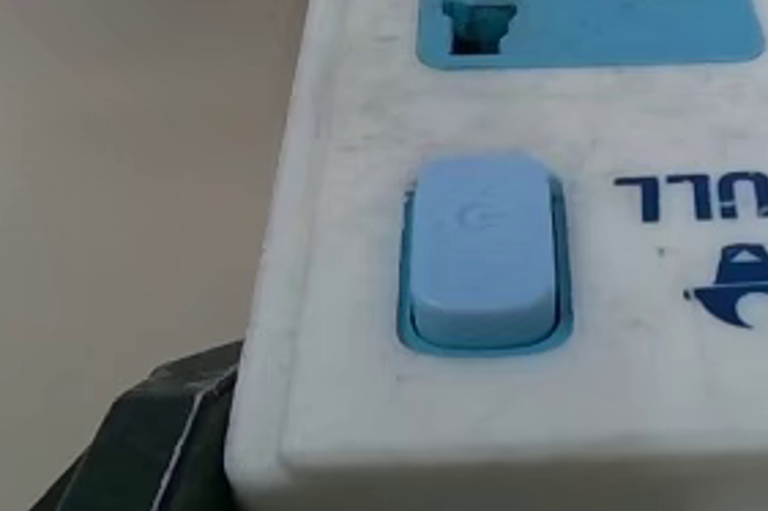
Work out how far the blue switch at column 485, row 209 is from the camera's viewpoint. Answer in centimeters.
8.2 cm
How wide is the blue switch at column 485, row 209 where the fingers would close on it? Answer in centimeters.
1.1 cm
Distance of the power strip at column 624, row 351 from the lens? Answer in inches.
3.0 in
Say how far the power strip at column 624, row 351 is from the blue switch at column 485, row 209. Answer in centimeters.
1.5 cm
